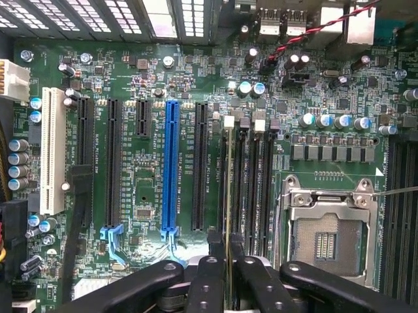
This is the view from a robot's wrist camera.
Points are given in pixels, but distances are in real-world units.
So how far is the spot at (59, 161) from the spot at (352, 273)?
22.7 centimeters
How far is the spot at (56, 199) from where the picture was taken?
17.5 centimeters
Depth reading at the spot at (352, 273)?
18.9 centimeters
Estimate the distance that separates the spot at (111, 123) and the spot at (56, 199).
6.4 centimeters
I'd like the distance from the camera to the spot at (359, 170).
19.0 centimeters
